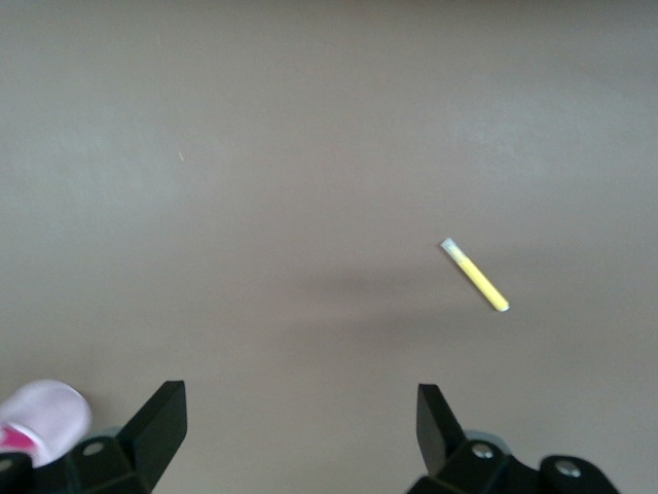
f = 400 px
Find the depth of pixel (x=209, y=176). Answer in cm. 47.9 centimetres.
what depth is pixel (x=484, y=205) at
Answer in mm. 537 millimetres.
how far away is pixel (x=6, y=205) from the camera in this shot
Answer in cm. 44.8 centimetres.
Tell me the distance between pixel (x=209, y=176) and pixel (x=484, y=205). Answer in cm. 36.1 centimetres.
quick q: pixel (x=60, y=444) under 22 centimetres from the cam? Nope.
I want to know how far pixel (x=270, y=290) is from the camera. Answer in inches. 19.9 inches.
